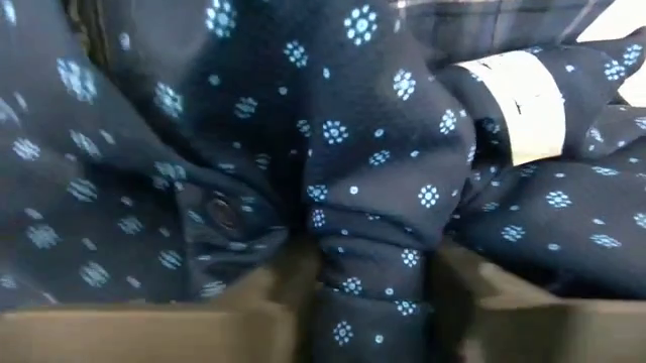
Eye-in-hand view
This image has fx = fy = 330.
please estimate depth for the spot at (119, 207)
Options: 0.202 m | 0.097 m
0.097 m

i need the depth for the spot at (35, 85)
Options: 0.083 m | 0.166 m
0.083 m

Estimate how far the spot at (428, 119) lies from the spot at (119, 207) in the physical scene.
Options: 0.135 m | 0.060 m | 0.090 m
0.090 m

